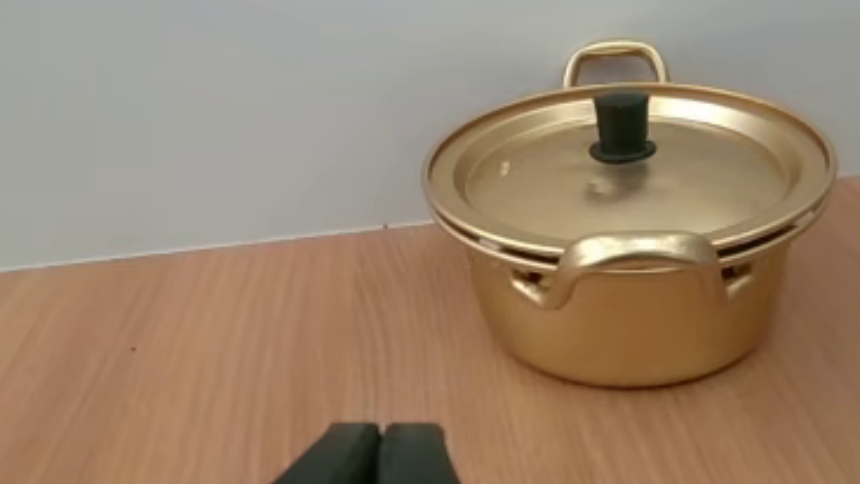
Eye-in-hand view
Operator: Sorting detections by x descending, would the lid come after or before an object sitting exactly at the image centre?
Options: before | after
Robot: before
Operator: From the middle of the image, which direction, left or right, should a sideways sweep go so that it meets the lid on its way to the border?
Options: right | left
Robot: right
